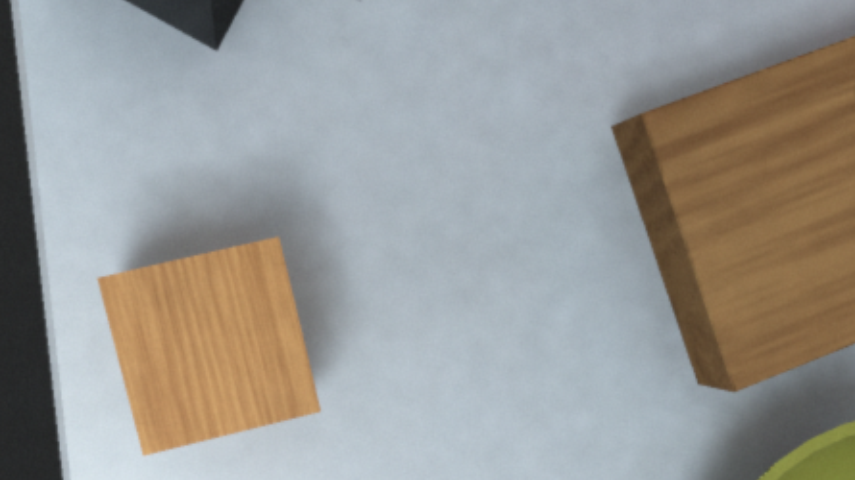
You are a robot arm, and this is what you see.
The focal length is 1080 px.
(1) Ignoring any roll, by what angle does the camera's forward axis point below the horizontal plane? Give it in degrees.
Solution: 80
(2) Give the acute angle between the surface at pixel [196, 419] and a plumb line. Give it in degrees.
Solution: 90
